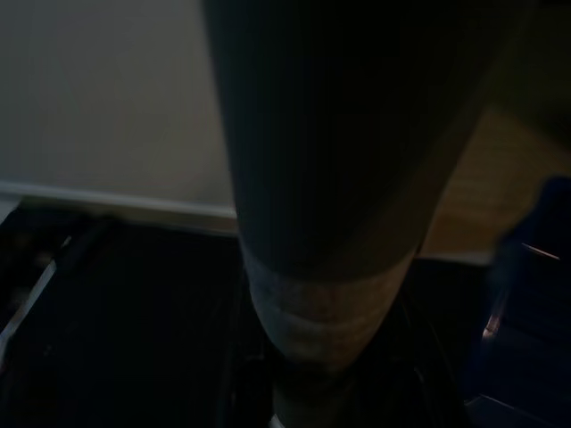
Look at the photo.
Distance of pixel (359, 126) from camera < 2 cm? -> nope
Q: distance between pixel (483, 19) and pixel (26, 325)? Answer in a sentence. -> Measured in 3D, the distance from pixel (483, 19) to pixel (26, 325) is 103.8 cm.
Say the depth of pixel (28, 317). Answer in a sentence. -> The camera sees pixel (28, 317) at a depth of 83.6 cm.
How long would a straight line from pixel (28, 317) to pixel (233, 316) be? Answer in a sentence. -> From pixel (28, 317) to pixel (233, 316) it is 99.7 cm.
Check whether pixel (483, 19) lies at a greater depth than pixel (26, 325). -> nope
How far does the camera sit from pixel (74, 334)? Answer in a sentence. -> The distance from the camera to pixel (74, 334) is 79.9 cm.
